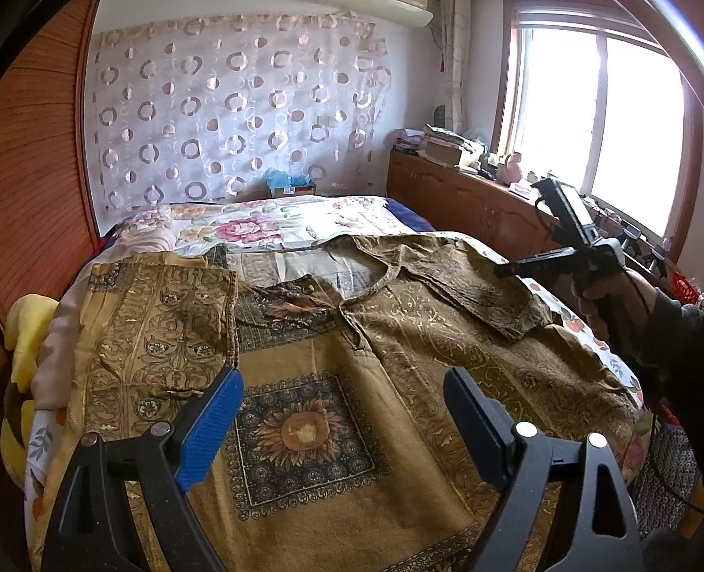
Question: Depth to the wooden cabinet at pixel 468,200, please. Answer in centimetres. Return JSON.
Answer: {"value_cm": 163.5}

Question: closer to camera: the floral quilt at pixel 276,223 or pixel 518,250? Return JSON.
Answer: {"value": "floral quilt at pixel 276,223"}

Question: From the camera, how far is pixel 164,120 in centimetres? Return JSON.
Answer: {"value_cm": 137.0}

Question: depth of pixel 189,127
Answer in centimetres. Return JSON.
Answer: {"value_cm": 148.0}

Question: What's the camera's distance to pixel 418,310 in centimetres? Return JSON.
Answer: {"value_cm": 30.8}

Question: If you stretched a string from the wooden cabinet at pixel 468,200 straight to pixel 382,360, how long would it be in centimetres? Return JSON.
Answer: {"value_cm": 167.3}

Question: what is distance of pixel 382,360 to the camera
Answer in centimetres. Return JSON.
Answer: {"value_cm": 24.2}

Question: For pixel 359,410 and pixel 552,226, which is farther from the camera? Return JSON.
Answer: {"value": "pixel 552,226"}

